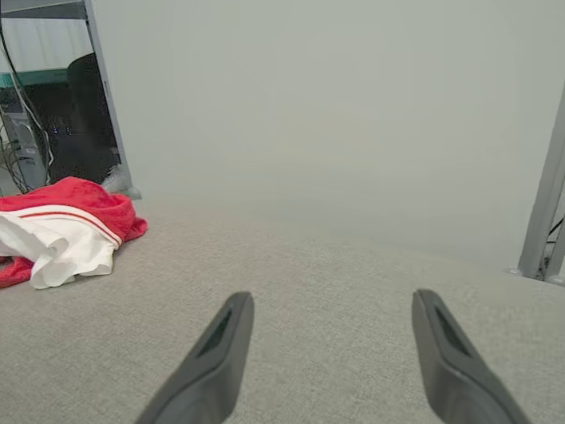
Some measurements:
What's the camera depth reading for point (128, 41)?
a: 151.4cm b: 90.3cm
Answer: b
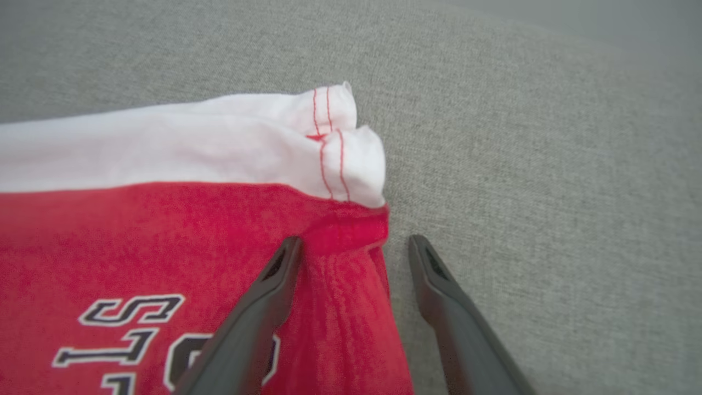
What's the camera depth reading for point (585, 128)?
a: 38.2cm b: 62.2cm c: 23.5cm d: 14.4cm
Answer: d
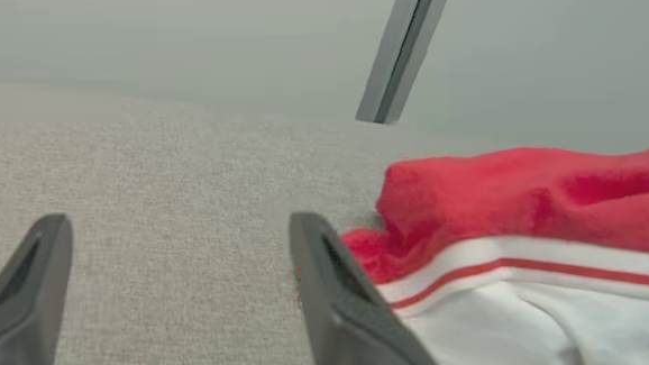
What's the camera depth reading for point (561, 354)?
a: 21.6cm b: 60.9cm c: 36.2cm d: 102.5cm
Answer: a
